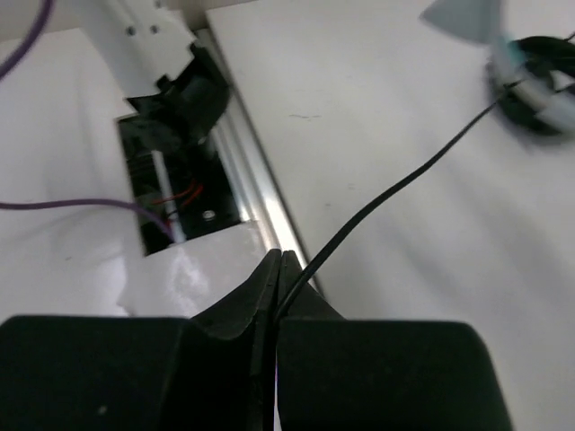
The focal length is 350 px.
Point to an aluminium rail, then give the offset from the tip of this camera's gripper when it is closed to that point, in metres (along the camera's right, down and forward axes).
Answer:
[247,171], offset (-0.055, -0.072, 0.298)

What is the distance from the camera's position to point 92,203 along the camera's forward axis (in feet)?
1.341

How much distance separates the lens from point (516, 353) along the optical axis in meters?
0.359

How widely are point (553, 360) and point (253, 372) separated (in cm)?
42.8

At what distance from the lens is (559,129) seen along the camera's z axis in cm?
45.8

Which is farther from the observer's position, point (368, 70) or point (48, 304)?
point (368, 70)

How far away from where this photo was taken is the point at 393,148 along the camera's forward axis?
1.538 ft

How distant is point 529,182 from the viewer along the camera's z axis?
0.456 meters

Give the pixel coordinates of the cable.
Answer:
[393,190]

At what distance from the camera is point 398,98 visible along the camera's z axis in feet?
1.674

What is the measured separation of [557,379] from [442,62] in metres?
0.452

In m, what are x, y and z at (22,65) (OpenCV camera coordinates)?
(-0.388, -0.209, 0.497)

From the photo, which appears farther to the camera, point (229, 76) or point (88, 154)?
point (229, 76)

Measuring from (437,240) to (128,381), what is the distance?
1.390 ft

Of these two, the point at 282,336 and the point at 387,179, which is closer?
the point at 282,336

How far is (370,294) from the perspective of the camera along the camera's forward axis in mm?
380

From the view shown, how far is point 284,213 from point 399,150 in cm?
17.9

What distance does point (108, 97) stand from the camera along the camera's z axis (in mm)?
480

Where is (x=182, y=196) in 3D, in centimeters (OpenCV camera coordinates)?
(-13.3, -2.0, 41.8)
